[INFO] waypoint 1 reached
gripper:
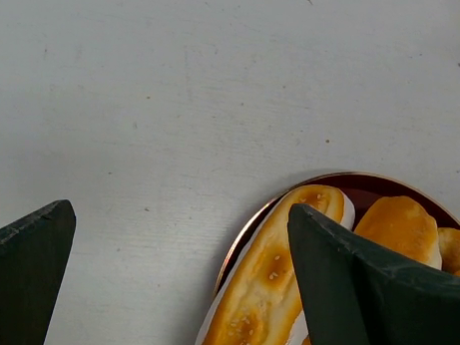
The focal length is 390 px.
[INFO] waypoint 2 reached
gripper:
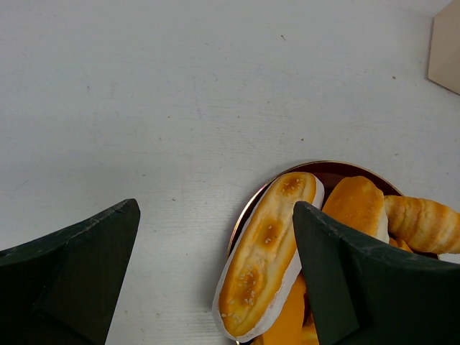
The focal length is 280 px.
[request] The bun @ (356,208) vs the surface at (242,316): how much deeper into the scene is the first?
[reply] The bun @ (356,208) is 0.041 m farther back.
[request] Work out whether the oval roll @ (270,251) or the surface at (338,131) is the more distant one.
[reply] The farther one is the surface at (338,131).
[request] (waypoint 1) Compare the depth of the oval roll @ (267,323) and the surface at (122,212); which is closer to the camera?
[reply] The closer one is the oval roll @ (267,323).
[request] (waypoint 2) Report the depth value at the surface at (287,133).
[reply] Close to 0.407 m.
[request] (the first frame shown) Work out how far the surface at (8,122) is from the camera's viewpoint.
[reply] Its depth is about 0.336 m.
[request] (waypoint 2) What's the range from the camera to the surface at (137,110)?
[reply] It's 0.367 m away.
